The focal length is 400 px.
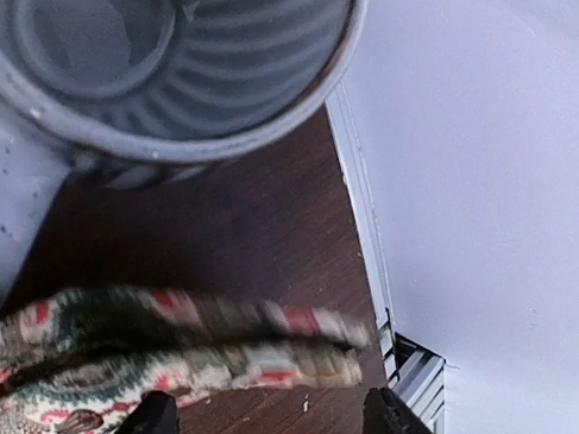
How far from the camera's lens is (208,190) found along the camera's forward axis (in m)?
0.149

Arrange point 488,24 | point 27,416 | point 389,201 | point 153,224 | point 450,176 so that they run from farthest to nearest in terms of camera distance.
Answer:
point 389,201, point 450,176, point 488,24, point 153,224, point 27,416

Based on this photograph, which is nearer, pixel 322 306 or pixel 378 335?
pixel 322 306

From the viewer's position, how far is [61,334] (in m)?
0.107

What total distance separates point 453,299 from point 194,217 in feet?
0.710

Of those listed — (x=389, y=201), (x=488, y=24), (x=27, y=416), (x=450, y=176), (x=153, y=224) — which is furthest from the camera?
(x=389, y=201)

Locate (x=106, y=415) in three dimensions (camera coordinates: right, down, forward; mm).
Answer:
(-59, 66, 113)

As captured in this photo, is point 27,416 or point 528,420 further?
point 528,420

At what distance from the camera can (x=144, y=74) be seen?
4.77 inches

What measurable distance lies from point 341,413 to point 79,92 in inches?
9.28

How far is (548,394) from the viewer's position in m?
0.256

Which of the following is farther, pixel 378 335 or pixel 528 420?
pixel 528 420

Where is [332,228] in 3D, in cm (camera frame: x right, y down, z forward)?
(2.1, 0.6, 20.0)

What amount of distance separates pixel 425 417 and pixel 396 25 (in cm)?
33.0

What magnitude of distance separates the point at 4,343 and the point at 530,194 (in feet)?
0.816

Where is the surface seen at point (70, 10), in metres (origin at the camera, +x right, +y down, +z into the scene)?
(-0.067, -0.064, 0.101)

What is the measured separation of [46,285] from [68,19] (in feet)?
0.279

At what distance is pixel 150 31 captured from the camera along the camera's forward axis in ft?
0.392

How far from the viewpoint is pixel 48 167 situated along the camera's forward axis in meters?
0.048

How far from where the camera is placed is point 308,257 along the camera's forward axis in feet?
0.631

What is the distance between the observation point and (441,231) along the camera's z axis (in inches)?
10.18

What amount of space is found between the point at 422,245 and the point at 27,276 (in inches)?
9.57

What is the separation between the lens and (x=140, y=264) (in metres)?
0.135
